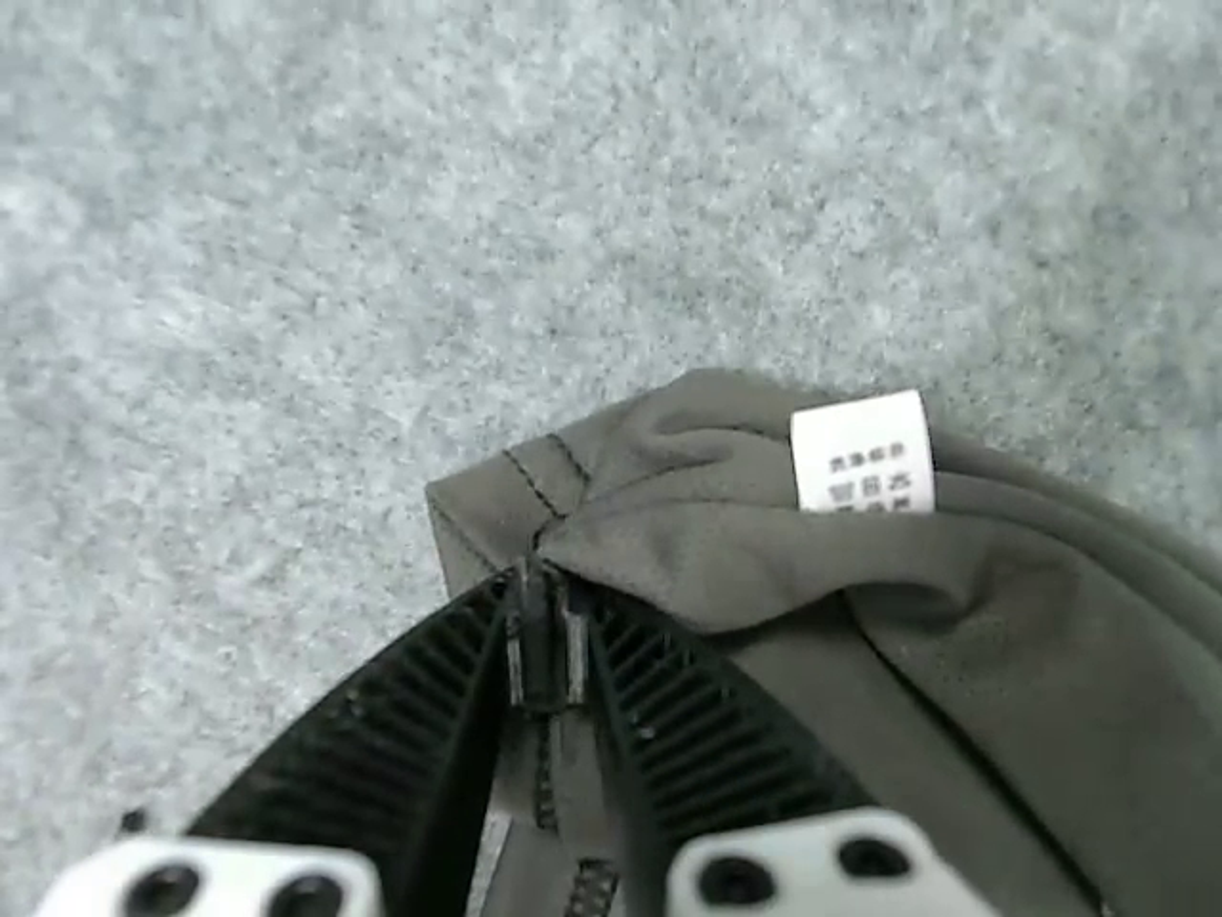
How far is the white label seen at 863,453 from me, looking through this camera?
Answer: 0.117 m.
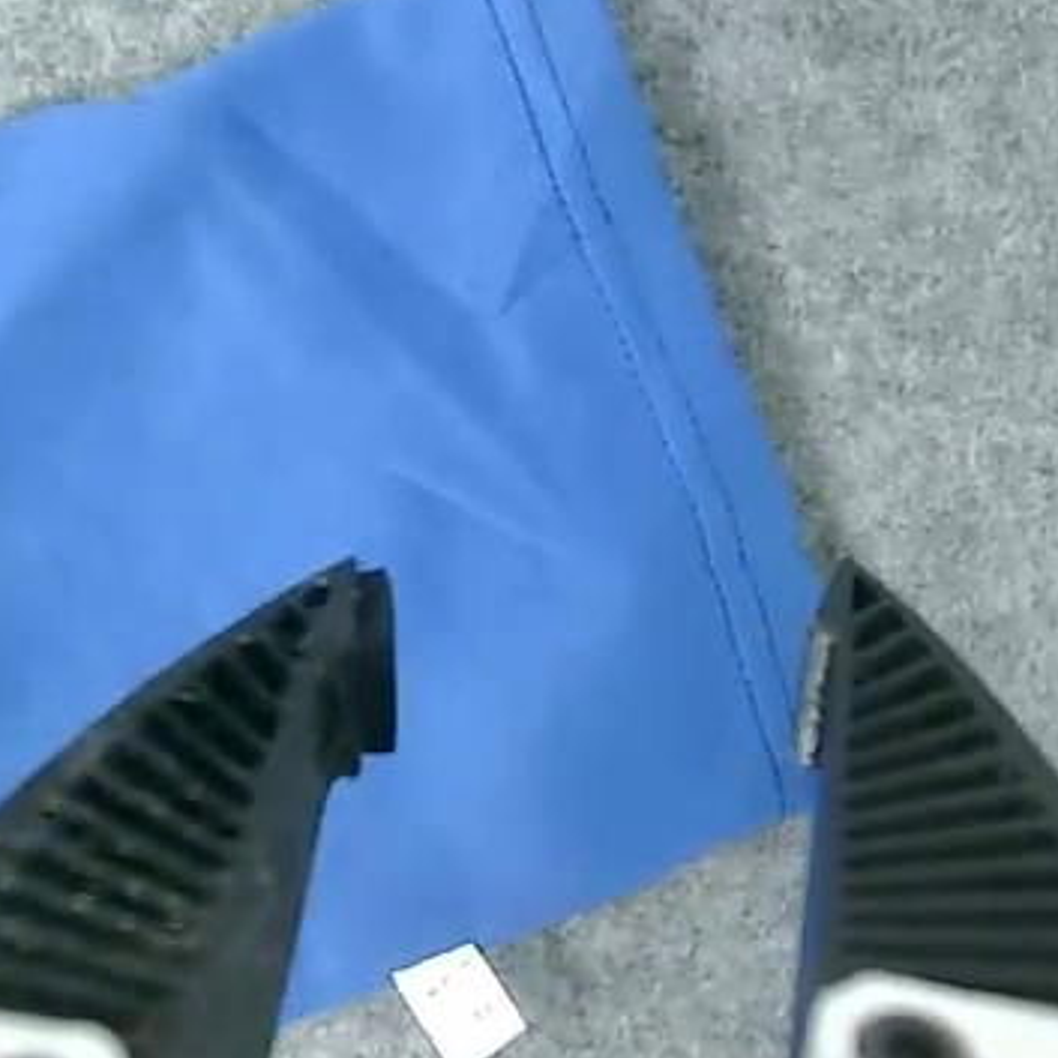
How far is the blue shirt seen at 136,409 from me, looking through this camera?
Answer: 0.214 m.
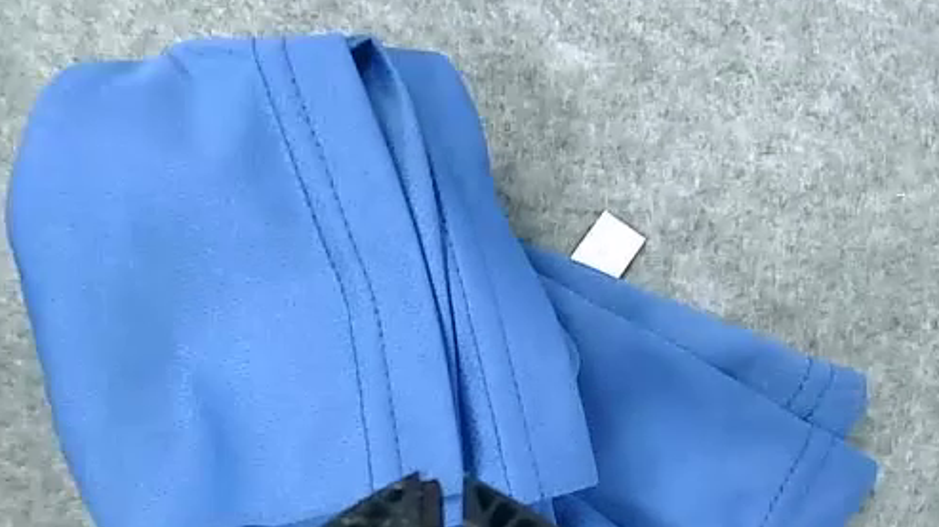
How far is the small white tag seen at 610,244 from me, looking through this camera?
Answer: 0.233 m.
